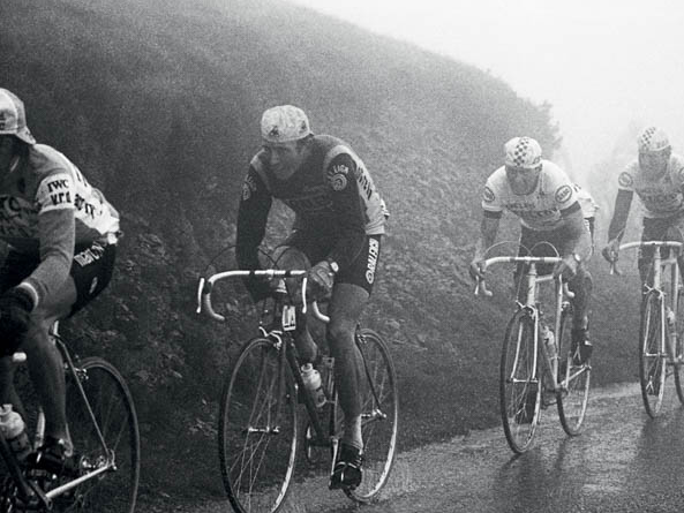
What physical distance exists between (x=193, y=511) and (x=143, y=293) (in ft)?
11.3

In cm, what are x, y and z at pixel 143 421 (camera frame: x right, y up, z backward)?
(-156, -130, -767)

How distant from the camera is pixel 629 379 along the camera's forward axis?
41.0 ft

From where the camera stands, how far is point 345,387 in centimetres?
617

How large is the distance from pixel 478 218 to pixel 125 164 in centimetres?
925

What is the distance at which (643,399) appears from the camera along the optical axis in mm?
9792

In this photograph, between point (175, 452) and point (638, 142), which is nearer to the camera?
point (175, 452)

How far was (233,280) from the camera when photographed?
35.1 ft

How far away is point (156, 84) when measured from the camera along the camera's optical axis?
40.6 feet

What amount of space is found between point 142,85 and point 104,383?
760cm

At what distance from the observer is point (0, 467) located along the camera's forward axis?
21.2ft

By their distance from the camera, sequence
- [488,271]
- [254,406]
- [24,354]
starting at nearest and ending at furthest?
[24,354], [254,406], [488,271]

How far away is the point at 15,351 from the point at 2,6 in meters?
8.97

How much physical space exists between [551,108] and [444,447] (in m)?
19.9

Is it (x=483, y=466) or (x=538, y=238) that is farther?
(x=538, y=238)

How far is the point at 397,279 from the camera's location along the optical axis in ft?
46.0

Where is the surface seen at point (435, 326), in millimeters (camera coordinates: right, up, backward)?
(1265, -952, -13121)

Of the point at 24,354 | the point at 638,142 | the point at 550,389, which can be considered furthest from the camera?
the point at 638,142

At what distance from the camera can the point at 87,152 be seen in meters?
10.3

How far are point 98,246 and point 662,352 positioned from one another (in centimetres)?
645

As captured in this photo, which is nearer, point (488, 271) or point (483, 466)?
point (483, 466)

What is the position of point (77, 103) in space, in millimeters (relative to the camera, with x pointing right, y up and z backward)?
(-2887, 1677, -10694)

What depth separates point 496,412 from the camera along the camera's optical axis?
9978mm
